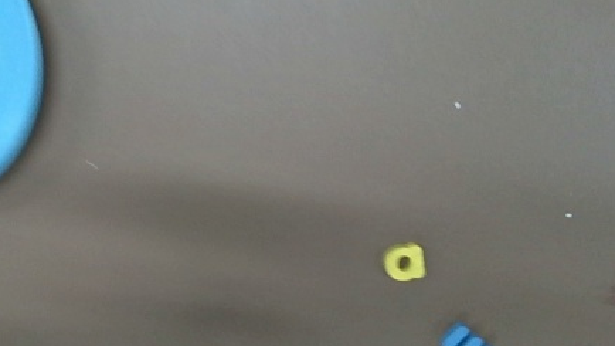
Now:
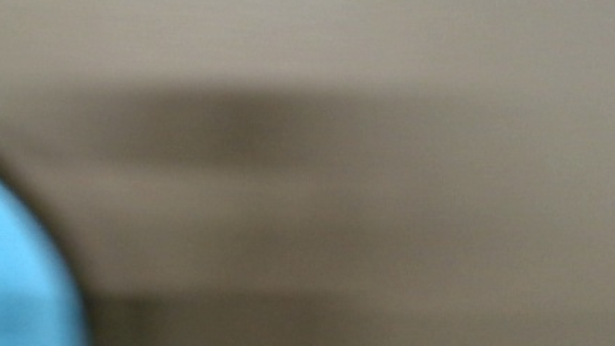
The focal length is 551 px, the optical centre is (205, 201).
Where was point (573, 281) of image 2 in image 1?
[348, 91]
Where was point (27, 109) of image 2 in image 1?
out of view
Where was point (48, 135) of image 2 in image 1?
out of view
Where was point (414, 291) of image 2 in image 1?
[249, 85]
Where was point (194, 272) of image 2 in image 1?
[111, 52]
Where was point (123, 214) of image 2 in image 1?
[72, 5]
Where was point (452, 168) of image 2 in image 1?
[277, 3]
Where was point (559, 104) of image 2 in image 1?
out of view
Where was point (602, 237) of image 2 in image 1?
[366, 63]
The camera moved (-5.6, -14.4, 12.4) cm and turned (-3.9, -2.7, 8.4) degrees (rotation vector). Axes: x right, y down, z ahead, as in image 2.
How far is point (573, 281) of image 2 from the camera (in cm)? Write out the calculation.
In image 1: (348, 91)
Lens distortion: small
Corrected for the turn = (348, 91) rotated by (3.9, 2.7, -8.4) degrees = (358, 27)
Disparity in y = 27 - 281 = -254 px
Pixels from centre = 27 - 201 = -174 px
Depth = (focal length * move down - pixels from centre * move ahead) / disparity = (551 * (-14.4) - (-174) * 12.4) / (-254) = (-7934.4 - (-2157.6)) / (-254) = -5776.8 / (-254) = 22.7 cm
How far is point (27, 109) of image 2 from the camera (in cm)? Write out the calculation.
In image 1: out of view, so can't triangulate
Estimated depth: about 21.6 cm
